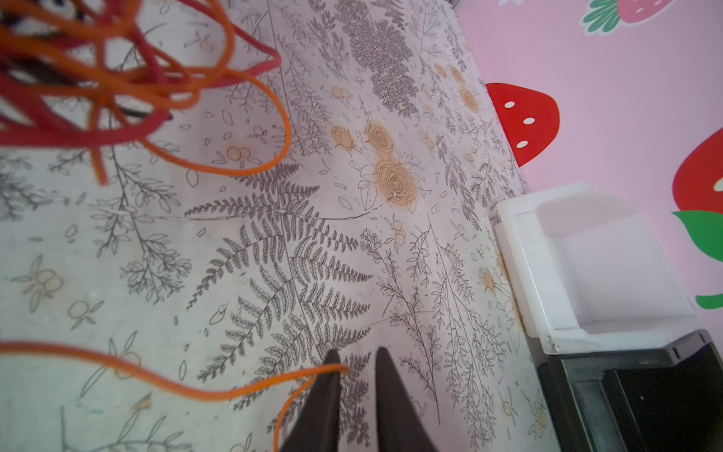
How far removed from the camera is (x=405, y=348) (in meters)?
0.163

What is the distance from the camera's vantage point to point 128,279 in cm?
10.9

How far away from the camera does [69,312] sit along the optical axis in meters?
0.097

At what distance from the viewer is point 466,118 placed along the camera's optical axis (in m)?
0.326

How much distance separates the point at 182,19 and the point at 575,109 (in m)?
0.445

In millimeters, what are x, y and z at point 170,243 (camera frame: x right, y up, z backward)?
(-89, -11, -121)

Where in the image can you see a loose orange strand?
(219,396)

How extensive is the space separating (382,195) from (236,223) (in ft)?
0.355

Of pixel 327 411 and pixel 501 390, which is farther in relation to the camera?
pixel 501 390

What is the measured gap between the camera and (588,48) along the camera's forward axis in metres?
0.332

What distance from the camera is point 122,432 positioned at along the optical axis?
93 mm

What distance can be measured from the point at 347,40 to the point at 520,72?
0.309m

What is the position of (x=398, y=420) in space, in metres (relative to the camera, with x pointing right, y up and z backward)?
(0.010, -0.046, -0.062)

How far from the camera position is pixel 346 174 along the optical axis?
7.53 inches

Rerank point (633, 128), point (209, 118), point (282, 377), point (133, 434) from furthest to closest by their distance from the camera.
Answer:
point (633, 128) > point (209, 118) > point (282, 377) > point (133, 434)

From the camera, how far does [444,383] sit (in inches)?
6.65

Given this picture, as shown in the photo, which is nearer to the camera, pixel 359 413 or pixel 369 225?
pixel 359 413

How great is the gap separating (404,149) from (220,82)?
0.506ft
